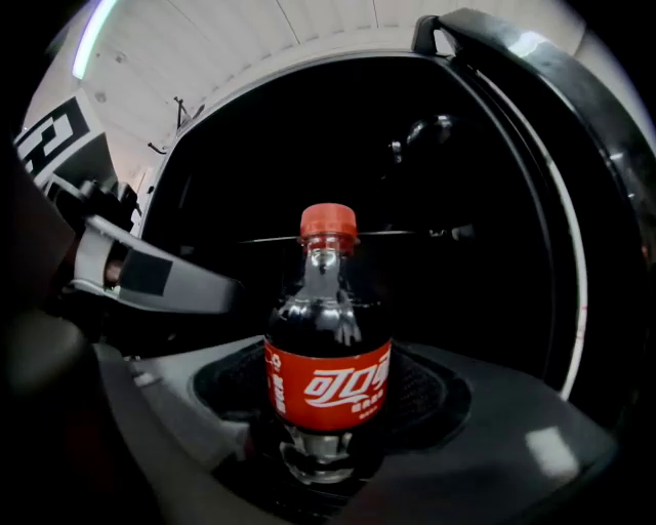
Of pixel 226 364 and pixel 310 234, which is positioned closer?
pixel 226 364

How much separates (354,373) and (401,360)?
27 mm

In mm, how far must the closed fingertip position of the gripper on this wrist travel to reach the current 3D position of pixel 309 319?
63

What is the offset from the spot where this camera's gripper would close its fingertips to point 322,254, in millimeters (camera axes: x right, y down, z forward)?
(4, -56, -39)

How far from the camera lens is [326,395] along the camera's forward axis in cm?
4.5

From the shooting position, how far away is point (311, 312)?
5.4 cm

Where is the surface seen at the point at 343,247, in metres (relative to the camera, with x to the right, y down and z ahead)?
(0.007, -0.006, 0.068)

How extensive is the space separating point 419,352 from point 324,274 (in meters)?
0.053

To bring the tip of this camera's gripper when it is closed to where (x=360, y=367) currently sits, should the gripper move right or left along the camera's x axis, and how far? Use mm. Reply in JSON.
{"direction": "right", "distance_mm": 18}

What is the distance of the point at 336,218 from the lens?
0.068m

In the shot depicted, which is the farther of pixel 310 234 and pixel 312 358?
pixel 310 234

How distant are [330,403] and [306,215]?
0.263 feet

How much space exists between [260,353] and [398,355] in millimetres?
64

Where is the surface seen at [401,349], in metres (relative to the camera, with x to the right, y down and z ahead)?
(0.033, 0.040, 0.061)

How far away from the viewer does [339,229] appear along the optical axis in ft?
0.219

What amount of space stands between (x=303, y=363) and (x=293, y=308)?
2.1 centimetres

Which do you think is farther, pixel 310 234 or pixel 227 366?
pixel 310 234

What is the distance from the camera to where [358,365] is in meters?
0.048

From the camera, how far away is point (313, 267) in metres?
0.066

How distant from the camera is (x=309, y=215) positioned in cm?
7.2

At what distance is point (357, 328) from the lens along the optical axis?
52 millimetres

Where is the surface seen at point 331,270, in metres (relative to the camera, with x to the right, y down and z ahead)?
(0.001, 0.004, 0.064)

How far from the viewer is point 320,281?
0.061 meters

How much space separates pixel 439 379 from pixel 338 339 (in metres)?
0.038
